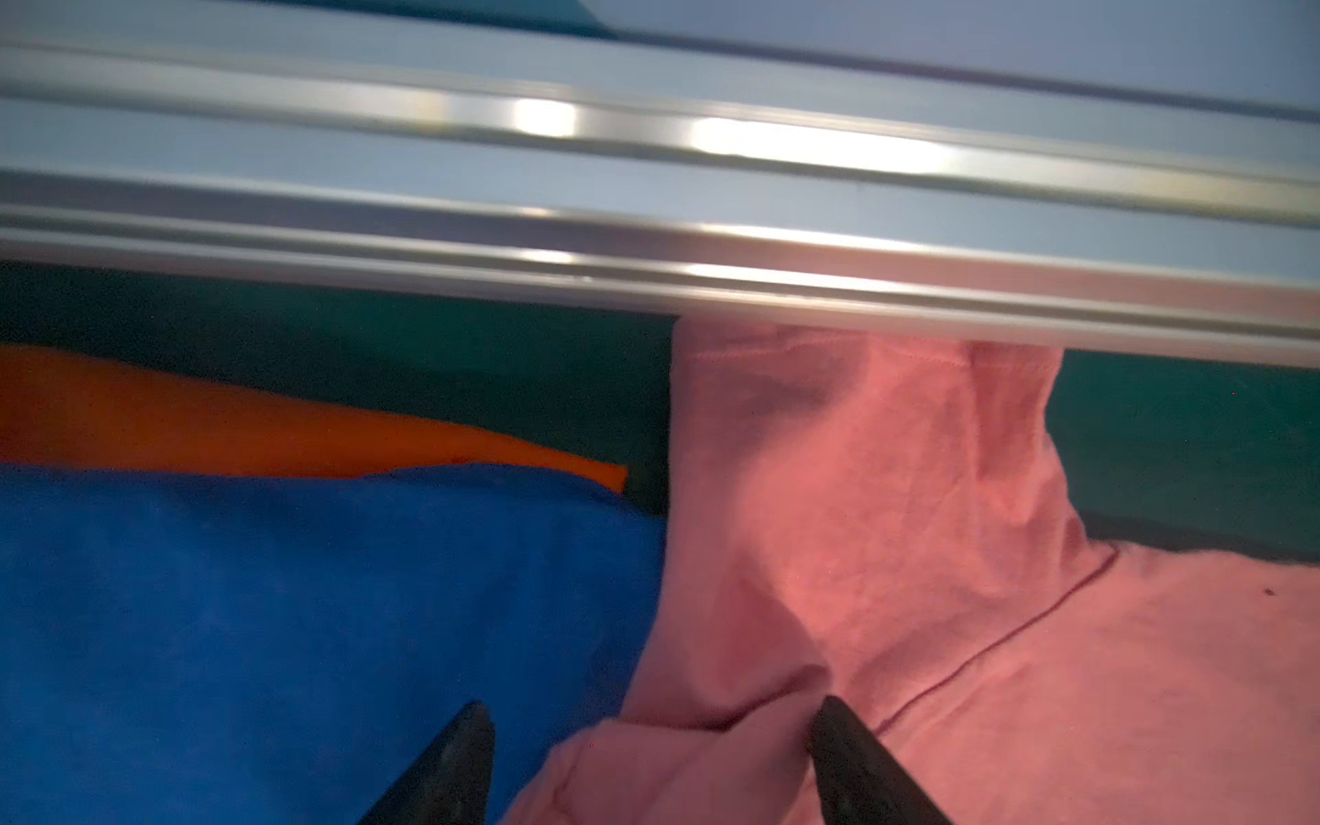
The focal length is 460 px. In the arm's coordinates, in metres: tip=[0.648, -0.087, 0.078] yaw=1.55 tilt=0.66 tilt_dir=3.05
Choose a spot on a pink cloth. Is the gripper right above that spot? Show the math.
Pink cloth: pixel (1079, 680)
Where the gripper would land: (643, 665)
Gap right in the picture ≈ 0.150 m
Gap up in the picture ≈ -0.014 m
Picture right, in the arm's axes = (cos(yaw), sin(yaw)) = (cos(1.55), sin(1.55)) = (0.021, 1.000)
Picture up, in the arm's axes = (-sin(yaw), cos(yaw)) = (-1.000, 0.021)
Move = gap right × picture right + gap up × picture up = 0.150 × (0.021, 1.000) + (-0.014) × (-1.000, 0.021) = (0.017, 0.150) m
Target = tip + move = (0.648, -0.087) + (0.017, 0.150) = (0.665, 0.063) m
Distance to move = √(0.017² + 0.150²) = 0.151 m
Lined up (within 0.02 m)? 0.151 ≥ 0.02, so no
